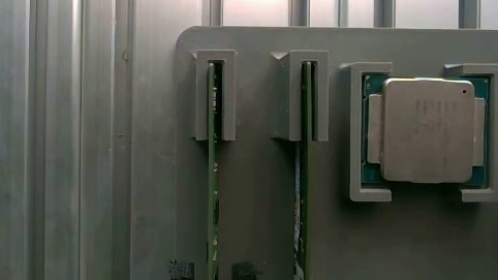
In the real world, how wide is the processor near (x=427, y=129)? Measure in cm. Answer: 5 cm
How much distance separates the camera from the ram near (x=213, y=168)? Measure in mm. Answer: 161 mm
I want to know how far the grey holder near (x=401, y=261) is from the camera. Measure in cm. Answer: 18 cm
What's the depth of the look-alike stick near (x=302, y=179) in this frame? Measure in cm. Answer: 17 cm
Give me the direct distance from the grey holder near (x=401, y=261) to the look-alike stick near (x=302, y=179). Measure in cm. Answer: 6 cm
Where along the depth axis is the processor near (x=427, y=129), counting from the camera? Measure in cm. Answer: 17 cm
